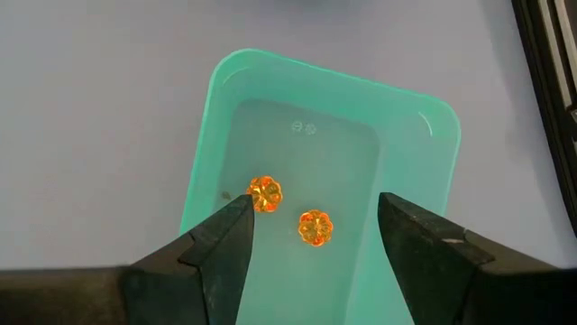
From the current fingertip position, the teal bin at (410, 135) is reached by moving 6.7cm to the right, 0.7cm up and 8.2cm forward.
